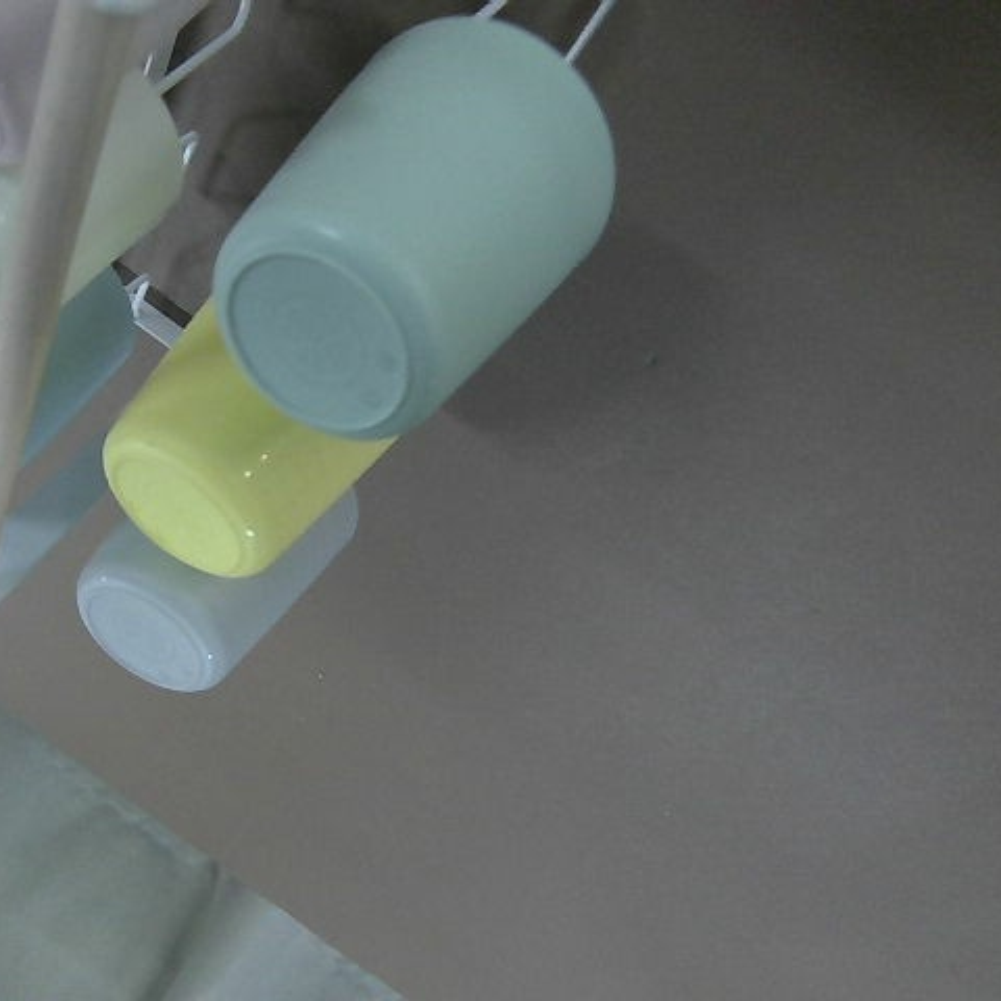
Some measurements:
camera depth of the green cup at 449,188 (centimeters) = 19.8
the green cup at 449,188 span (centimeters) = 10.3
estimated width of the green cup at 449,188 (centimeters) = 6.2
